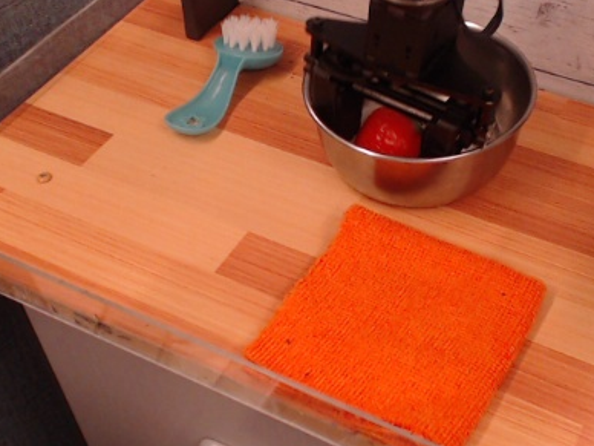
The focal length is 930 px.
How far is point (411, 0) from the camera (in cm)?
39.3
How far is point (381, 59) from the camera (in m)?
0.430
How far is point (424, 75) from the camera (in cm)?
43.1
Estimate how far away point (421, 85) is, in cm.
42.9
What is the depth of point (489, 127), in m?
0.440
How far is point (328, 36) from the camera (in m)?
0.445
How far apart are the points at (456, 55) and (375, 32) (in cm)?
4.5
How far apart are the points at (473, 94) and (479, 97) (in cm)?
0.3
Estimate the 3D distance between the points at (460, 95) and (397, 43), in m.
0.037
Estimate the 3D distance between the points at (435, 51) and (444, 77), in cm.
1.4
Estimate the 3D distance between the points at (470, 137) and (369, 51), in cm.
6.3
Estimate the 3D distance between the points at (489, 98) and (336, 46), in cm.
7.8
